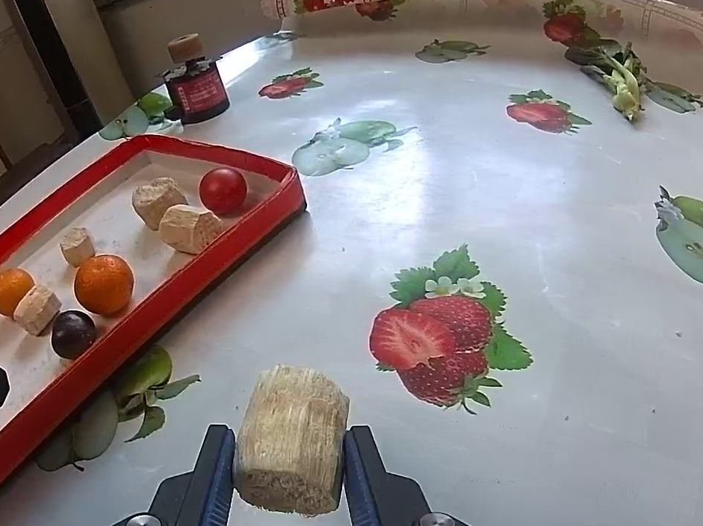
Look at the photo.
1. Given the tray at <155, 330> and the beige straw block at <290, 451>, return the one closer to the camera. Return JSON.
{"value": "beige straw block"}
2. Measure the width of the beige straw block at <290, 451> from the image. In centimeters, please. Return JSON.
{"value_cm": 2.8}
3. The beige straw block at <290, 451>: how long? In centimeters, please. Return JSON.
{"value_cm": 4.0}
